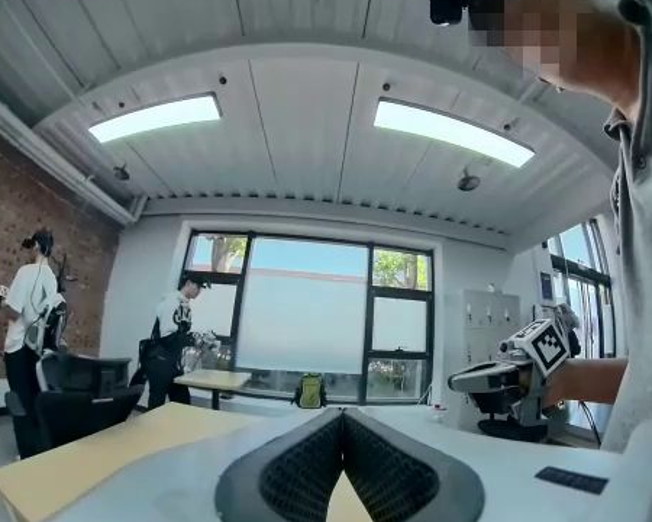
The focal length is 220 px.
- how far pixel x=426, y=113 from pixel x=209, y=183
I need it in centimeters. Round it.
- About 242 centimeters.
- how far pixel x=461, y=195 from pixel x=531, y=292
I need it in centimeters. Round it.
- About 210 centimeters.
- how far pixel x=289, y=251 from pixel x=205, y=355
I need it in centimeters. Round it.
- About 181 centimeters.
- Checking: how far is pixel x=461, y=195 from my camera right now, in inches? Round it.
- About 90 inches.
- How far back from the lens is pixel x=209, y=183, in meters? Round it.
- About 2.53 meters.
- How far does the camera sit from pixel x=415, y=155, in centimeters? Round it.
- About 192 centimeters.
